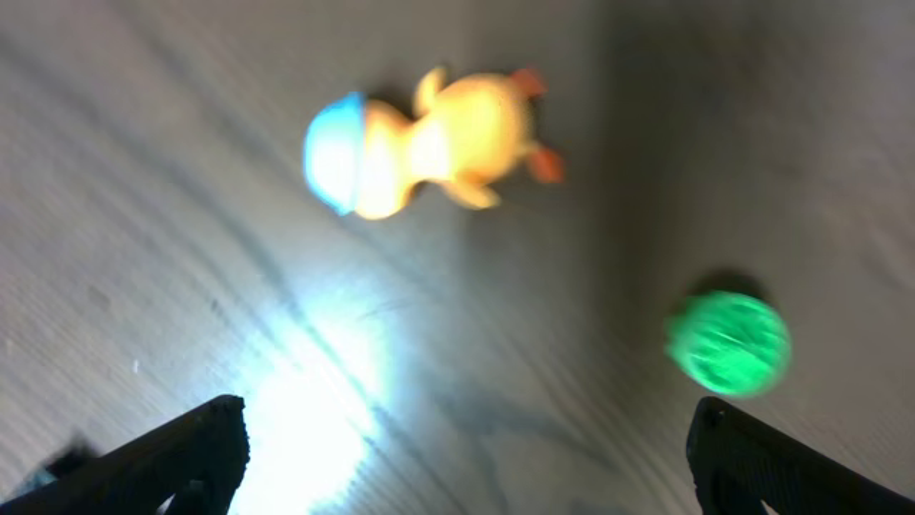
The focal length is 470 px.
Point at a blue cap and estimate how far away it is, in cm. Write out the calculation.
Position in the image: (335, 152)
Endpoints: (333, 103), (333, 208)
Apparent span = 208 - 103 = 105 px
Actual span: about 4.8 cm
Distance from the camera = focal length * actual span / apparent span = 470 * 4.8 / 105 = 21.5 cm
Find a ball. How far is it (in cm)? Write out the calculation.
Position in the image: (728, 341)
Endpoints: (698, 384), (759, 299)
Apparent span = sqrt((759 - 698)^2 + (384 - 299)^2) = 105 px
Actual span: about 5.3 cm
Distance from the camera = focal length * actual span / apparent span = 470 * 5.3 / 105 = 23.7 cm
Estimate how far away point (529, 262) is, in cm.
25.6
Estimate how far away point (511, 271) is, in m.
0.26
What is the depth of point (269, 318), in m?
0.26
